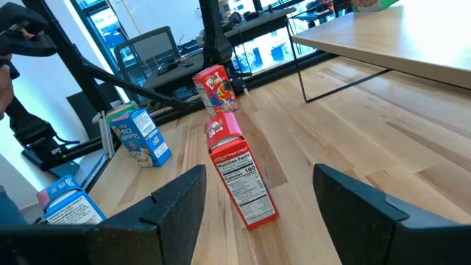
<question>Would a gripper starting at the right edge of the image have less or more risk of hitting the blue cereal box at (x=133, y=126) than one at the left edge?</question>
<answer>Less.</answer>
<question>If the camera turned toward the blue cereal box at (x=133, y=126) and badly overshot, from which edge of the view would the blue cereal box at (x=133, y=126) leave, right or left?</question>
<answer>Right.</answer>
